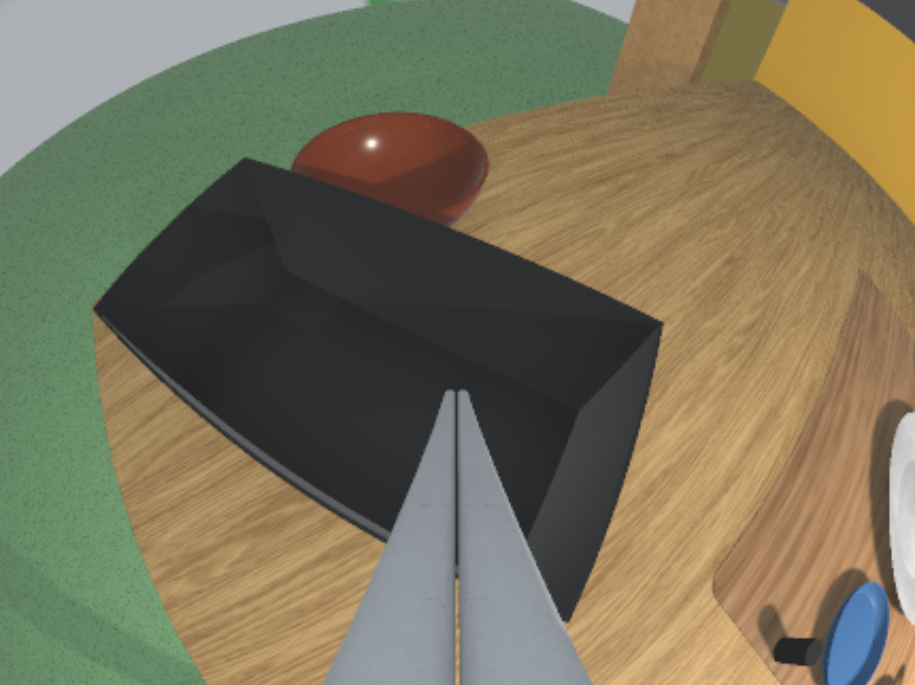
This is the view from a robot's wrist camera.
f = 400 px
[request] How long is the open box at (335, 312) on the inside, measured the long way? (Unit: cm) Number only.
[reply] 21.4
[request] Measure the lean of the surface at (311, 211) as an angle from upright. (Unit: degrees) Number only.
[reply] 0
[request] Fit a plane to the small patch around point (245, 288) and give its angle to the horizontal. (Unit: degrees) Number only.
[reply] 90
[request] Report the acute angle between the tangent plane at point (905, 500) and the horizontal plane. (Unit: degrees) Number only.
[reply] 6
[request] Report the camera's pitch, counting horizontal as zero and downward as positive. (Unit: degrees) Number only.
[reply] 61
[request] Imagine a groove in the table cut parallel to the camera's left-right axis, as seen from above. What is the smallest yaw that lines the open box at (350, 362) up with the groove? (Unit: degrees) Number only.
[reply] 26
